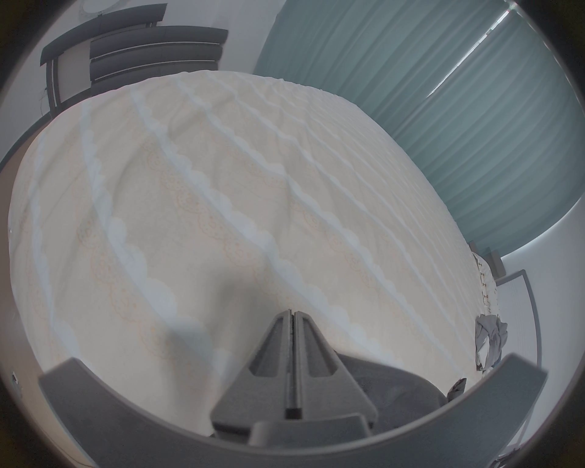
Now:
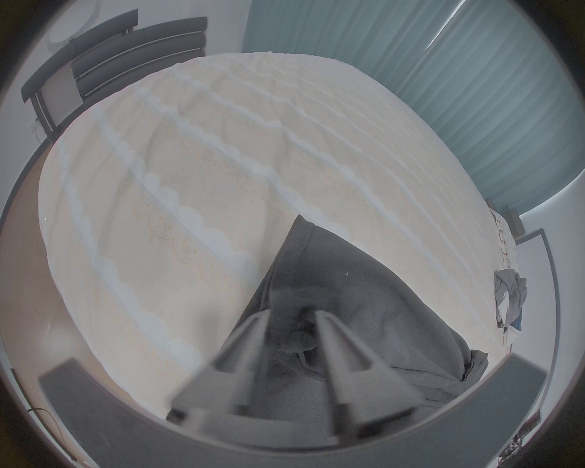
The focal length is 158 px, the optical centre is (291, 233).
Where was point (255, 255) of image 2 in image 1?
[241, 354]
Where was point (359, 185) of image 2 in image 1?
[362, 254]
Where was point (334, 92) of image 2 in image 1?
[340, 134]
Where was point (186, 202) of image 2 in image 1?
[156, 273]
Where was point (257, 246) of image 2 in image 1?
[244, 342]
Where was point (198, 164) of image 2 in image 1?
[177, 217]
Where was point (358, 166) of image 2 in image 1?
[362, 229]
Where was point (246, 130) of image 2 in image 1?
[244, 173]
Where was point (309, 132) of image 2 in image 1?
[314, 184]
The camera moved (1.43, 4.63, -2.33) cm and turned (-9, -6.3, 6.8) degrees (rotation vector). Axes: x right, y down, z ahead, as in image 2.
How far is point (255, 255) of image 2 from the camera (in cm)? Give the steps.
Match in image 1: (241, 354)
Lens distortion: too large to triangulate
Estimated depth ≈ 11.6 cm
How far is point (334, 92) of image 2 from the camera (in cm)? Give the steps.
Match in image 1: (340, 134)
Lens distortion: too large to triangulate
Estimated depth ≈ 29.7 cm
